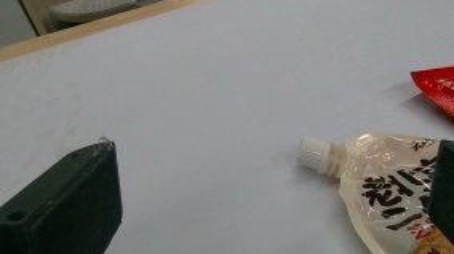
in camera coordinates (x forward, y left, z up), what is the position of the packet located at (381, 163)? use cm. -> (20.8, -8.6, -1.7)
